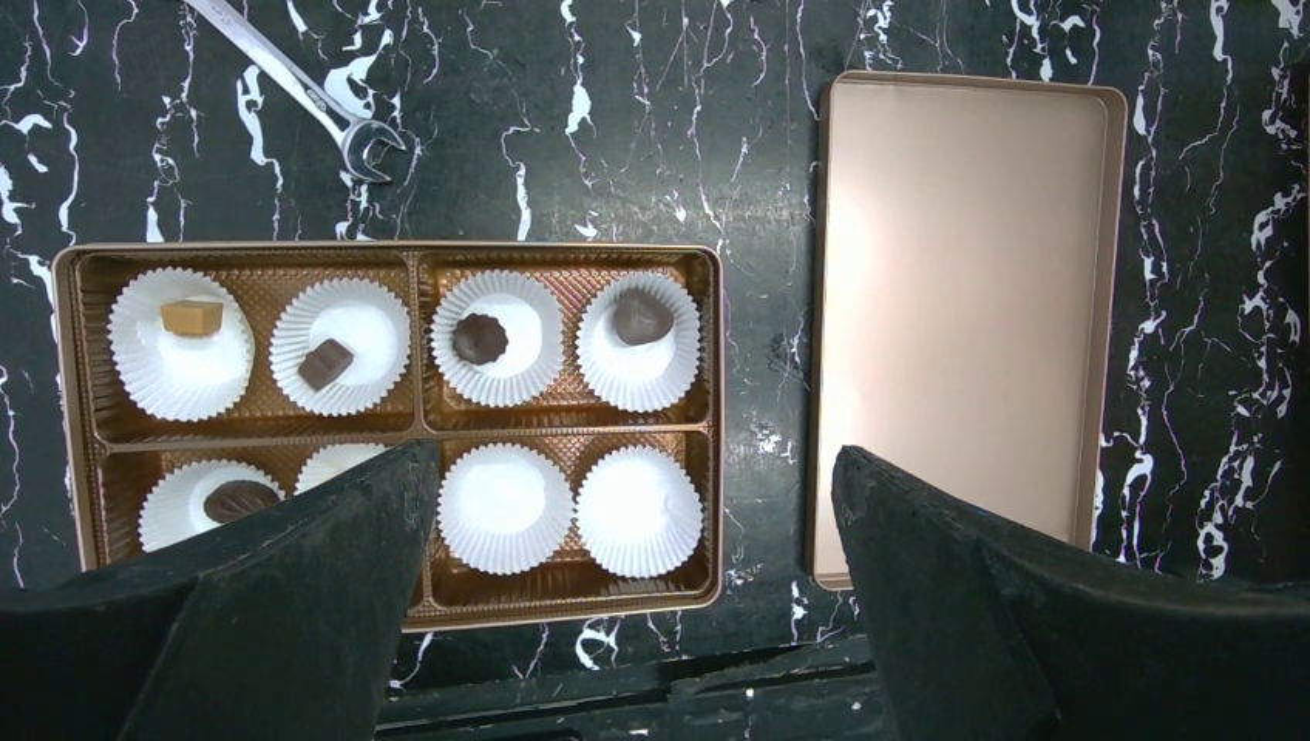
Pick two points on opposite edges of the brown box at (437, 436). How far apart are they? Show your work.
Real size ≈ 32.1 cm
Edge pixels: (68, 436), (722, 436)
Apparent size = 722 - 68 = 654 px
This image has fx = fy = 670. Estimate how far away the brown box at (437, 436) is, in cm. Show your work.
Distance = focal length · real size / apparent size = 670 · 32.1 / 654 = 32.9 cm
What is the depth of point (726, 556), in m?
0.429
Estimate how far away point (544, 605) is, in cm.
36.4
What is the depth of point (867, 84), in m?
0.407
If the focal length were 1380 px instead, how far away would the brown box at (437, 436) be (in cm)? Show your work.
Distance = focal length · real size / apparent size = 1380 · 32.1 / 654 = 67.7 cm
